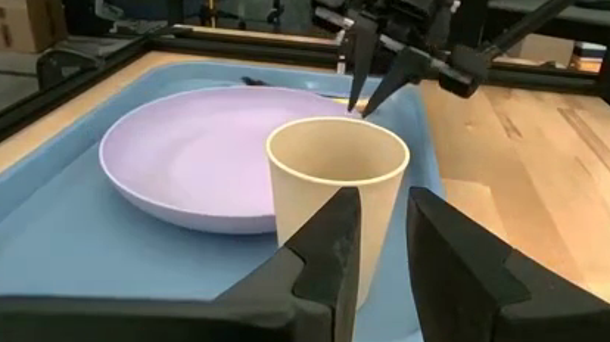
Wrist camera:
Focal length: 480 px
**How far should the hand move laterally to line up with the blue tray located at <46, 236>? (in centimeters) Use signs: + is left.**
23.0

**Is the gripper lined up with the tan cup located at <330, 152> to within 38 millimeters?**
No

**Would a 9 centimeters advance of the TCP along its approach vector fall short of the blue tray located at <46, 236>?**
Yes

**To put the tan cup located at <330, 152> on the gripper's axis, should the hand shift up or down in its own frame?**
down

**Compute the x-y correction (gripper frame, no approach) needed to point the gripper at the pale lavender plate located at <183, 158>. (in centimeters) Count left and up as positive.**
[16.5, -13.7]

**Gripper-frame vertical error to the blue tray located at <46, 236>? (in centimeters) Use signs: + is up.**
-14.4

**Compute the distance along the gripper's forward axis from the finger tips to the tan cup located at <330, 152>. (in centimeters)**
19.8

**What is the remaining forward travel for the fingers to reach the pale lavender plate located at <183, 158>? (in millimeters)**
339

